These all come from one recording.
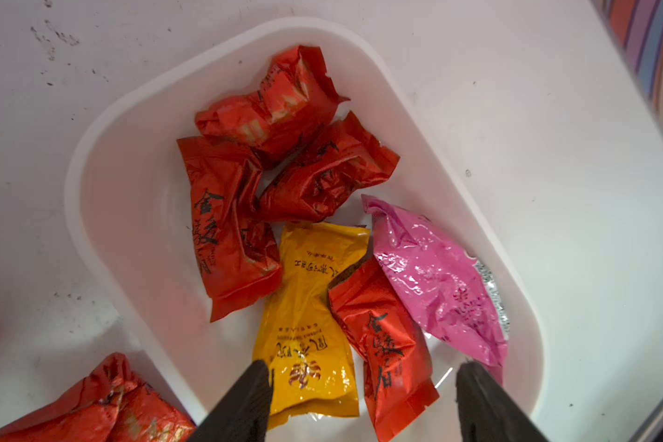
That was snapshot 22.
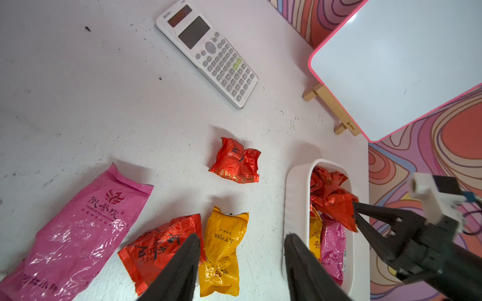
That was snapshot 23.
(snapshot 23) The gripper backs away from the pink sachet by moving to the right.
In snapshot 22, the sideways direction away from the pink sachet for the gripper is left.
